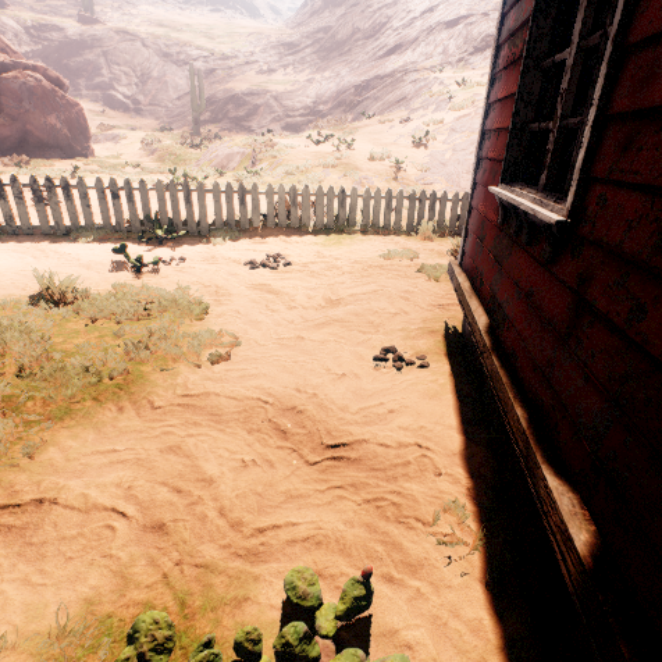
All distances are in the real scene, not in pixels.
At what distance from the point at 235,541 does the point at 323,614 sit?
77 cm

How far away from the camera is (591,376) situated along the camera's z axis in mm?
1493

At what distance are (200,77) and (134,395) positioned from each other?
125 ft

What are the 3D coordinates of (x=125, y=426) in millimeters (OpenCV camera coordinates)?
(-1489, 713, 3414)

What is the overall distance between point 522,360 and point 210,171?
1667 centimetres

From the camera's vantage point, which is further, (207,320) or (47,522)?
(207,320)

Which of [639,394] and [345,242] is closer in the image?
[639,394]

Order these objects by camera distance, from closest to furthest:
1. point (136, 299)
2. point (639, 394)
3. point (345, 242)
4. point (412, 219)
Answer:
point (639, 394) → point (136, 299) → point (345, 242) → point (412, 219)

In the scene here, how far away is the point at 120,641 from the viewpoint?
196 centimetres

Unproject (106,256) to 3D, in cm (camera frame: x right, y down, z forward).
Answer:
(-359, -118, 770)

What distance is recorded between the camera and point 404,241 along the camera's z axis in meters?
8.93

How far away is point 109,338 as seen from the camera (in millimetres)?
4802

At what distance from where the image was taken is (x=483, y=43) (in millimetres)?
32468

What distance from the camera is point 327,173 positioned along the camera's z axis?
1598cm

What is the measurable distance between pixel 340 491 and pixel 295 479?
318 mm

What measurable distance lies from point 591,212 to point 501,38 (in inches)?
110

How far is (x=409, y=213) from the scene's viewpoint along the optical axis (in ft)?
32.0

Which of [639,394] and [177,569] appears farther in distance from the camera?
[177,569]

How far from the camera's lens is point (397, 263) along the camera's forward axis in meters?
7.24

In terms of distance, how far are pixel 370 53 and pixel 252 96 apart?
11609 mm

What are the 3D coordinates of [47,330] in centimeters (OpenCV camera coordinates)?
(-280, 1, 477)

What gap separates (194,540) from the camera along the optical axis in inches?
97.2

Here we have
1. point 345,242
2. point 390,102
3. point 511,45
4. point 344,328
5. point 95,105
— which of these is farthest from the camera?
point 95,105
